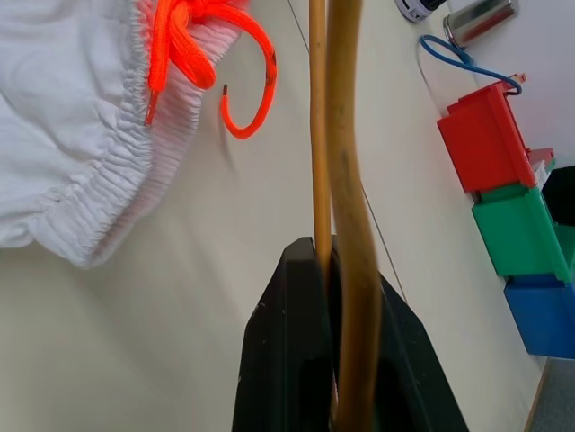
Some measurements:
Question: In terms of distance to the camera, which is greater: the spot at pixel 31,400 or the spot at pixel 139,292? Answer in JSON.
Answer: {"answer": "spot at pixel 139,292"}

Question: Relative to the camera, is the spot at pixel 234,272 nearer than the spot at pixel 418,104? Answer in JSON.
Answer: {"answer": true}

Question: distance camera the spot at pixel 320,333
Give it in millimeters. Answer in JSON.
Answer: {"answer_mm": 61}

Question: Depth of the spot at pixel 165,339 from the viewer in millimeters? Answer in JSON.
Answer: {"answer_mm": 163}

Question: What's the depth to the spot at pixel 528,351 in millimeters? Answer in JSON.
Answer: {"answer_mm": 499}

